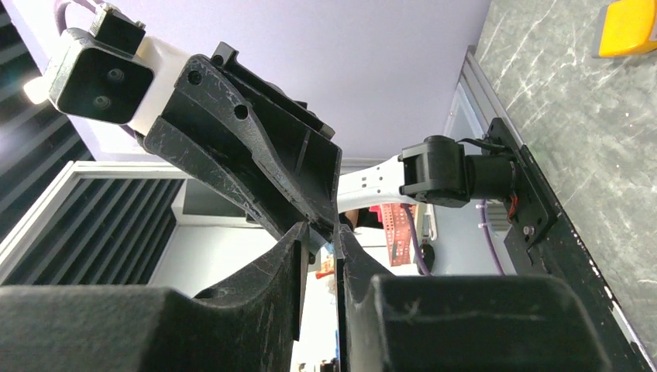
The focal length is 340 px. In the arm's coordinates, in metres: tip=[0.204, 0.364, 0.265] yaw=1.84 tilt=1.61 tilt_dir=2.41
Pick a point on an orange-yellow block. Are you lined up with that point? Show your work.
Orange-yellow block: pixel (631, 26)
Where the gripper would land if it went straight down: right of the picture
Gap right in the picture ≈ 0.168 m (measured in the arm's xy plane; from this camera angle, the point appears left of the landing spot)
Gap up in the picture ≈ 0.095 m
Picture right, in the arm's axes = (cos(yaw), sin(yaw)) = (cos(1.84), sin(1.84)) = (-0.266, 0.964)
Picture up, in the arm's axes = (-sin(yaw), cos(yaw)) = (-0.964, -0.266)
Move = gap right × picture right + gap up × picture up = 0.168 × (-0.266, 0.964) + 0.095 × (-0.964, -0.266) = (-0.136, 0.137) m
New position = tip + move = (0.204, 0.364) + (-0.136, 0.137) = (0.068, 0.501) m
Distance to move = √((-0.136)² + 0.137²) = 0.193 m
Lined up (within 0.02 m)? 0.193 ≥ 0.02, so no
